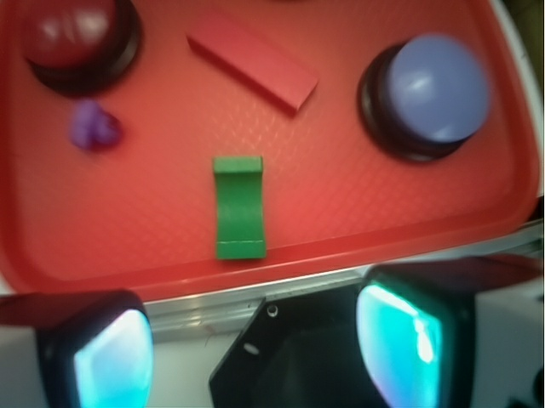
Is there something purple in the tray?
Yes, there is a small purple object on the left side of the tray.
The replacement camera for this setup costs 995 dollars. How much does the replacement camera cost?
The replacement camera costs 995 dollars.
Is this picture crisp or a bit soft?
It's a bit soft and blurry.
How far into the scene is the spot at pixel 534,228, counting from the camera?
19.2 cm
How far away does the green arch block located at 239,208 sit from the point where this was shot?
17.9 cm
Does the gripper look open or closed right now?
The gripper looks open, with a wide gap between its two fingers.
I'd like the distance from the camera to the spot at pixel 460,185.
20.4 cm
